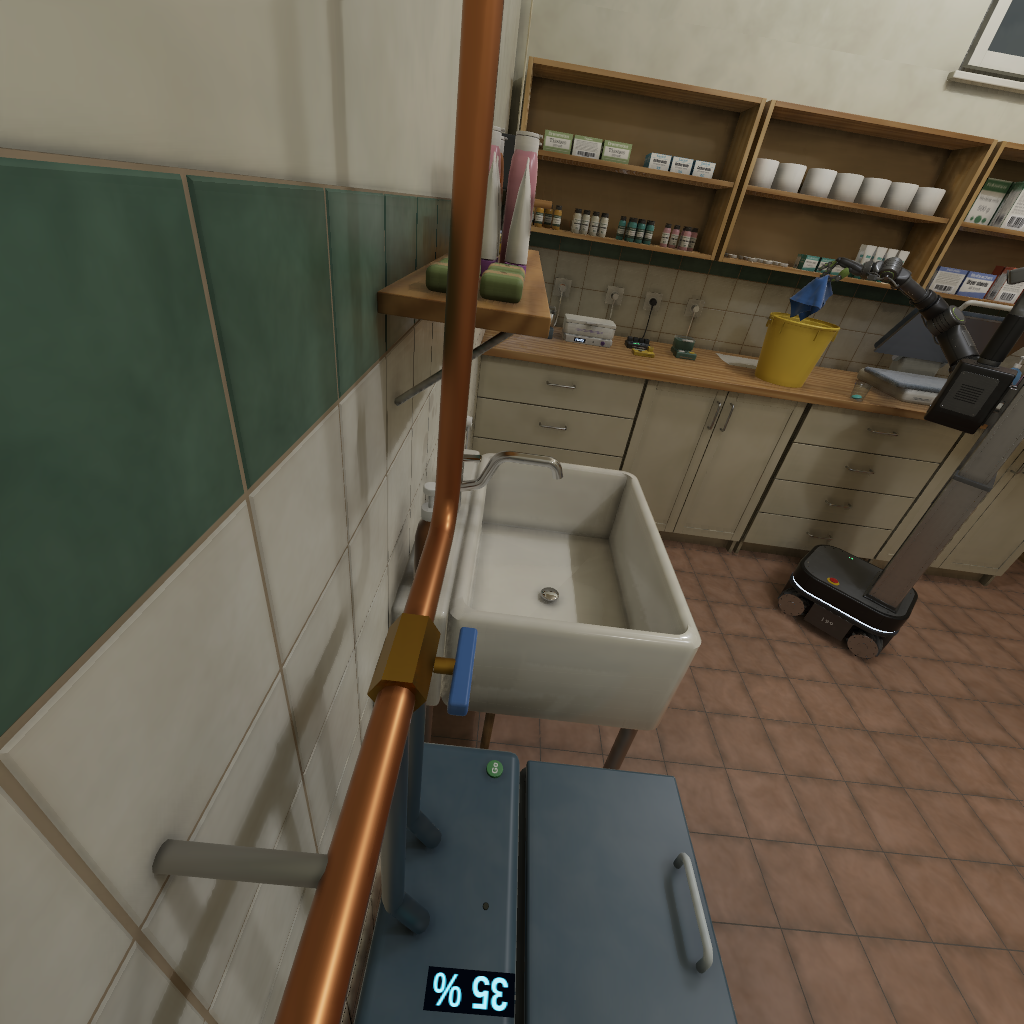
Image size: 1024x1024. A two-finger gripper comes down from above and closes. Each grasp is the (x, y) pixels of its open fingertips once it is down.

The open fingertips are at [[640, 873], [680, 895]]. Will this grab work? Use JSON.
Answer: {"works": false, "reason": "finger_hits_object"}

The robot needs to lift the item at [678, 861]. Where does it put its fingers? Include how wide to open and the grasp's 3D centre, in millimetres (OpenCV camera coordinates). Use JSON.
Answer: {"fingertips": [[667, 908], [713, 919]], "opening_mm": 56, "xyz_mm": [215, 485, 569]}

